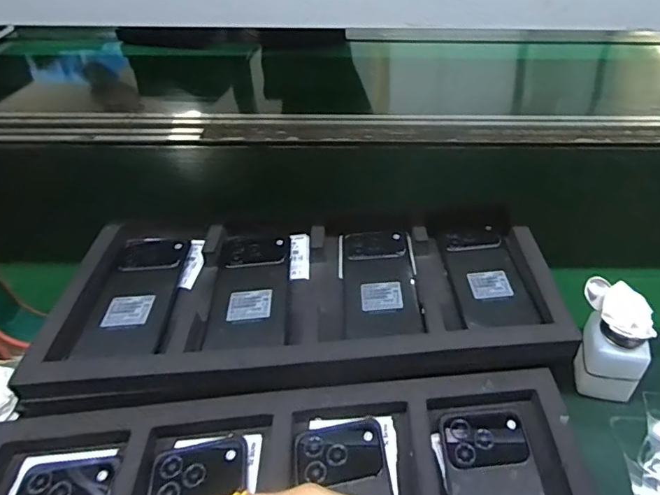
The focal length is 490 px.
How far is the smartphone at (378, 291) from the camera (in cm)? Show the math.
Opposite edges: (382, 230), (382, 337)
Actual size across the line of sight: about 11.1 cm
Apparent size = 337 - 230 = 107 px
Depth = focal length * actual size / apparent size = 490 * 11.1 / 107 = 50.8 cm
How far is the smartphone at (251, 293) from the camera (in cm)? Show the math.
Opposite edges: (246, 235), (246, 348)
Actual size across the line of sight: about 11.6 cm
Apparent size = 348 - 235 = 113 px
Depth = focal length * actual size / apparent size = 490 * 11.6 / 113 = 50.3 cm
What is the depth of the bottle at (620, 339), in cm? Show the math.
Opposite edges: (624, 282), (607, 401)
Actual size across the line of sight: about 11.7 cm
Apparent size = sqrt((624 - 607)^2 + (401 - 282)^2) = 120 px
Depth = focal length * actual size / apparent size = 490 * 11.7 / 120 = 47.8 cm
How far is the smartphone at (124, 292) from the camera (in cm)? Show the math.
Opposite edges: (69, 355), (189, 240)
Actual size across the line of sight: about 17.0 cm
Apparent size = sqrt((189 - 69)^2 + (355 - 240)^2) = 166 px
Depth = focal length * actual size / apparent size = 490 * 17.0 / 166 = 50.2 cm
